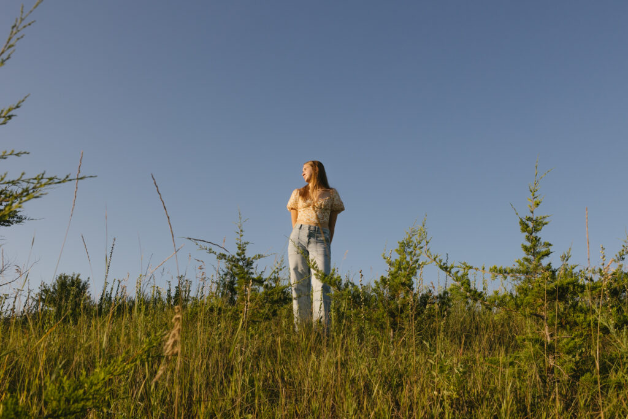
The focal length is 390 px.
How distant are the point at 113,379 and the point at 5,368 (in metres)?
0.65

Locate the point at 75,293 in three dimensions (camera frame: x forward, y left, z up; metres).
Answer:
(7.32, 4.52, -1.59)

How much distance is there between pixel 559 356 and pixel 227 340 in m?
2.86

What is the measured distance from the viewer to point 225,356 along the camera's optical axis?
3236 mm

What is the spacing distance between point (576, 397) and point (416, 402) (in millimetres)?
1277

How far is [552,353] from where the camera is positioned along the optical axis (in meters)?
3.18

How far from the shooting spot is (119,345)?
3311 mm

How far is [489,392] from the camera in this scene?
2775 mm

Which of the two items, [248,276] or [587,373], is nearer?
[587,373]

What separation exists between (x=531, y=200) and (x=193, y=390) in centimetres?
330

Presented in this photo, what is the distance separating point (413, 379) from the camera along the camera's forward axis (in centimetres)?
253

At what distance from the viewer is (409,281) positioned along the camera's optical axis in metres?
4.34

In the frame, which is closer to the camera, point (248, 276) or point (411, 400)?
point (411, 400)

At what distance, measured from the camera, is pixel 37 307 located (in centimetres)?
483

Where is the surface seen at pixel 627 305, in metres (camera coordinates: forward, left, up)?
(4.26, -3.46, -1.06)

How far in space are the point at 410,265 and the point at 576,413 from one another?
1963 millimetres

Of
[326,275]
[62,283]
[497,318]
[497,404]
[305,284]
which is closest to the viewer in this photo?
[497,404]

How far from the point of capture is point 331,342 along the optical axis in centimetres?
365

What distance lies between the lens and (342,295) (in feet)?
13.4

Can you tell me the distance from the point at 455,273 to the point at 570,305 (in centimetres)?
100

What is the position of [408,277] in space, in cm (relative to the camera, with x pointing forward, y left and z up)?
(432, -105, -76)

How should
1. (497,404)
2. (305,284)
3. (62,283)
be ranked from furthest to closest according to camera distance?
(62,283)
(305,284)
(497,404)

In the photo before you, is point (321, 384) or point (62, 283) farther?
point (62, 283)
